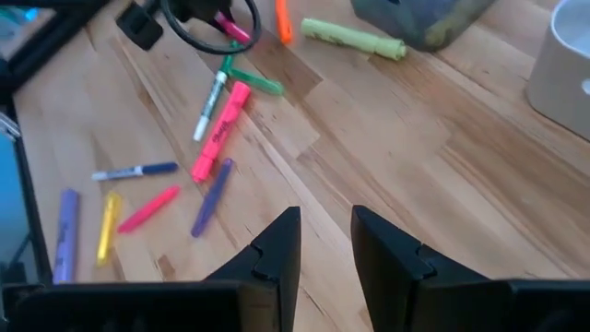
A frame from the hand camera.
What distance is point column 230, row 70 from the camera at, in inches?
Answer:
14.6 inches or so.
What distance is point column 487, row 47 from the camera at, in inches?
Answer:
10.7 inches or so.
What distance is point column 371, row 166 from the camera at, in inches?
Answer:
10.8 inches or so.
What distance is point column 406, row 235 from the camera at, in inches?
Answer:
3.1 inches or so.
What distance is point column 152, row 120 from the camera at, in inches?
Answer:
15.6 inches or so.
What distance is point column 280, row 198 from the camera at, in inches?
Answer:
11.6 inches or so.
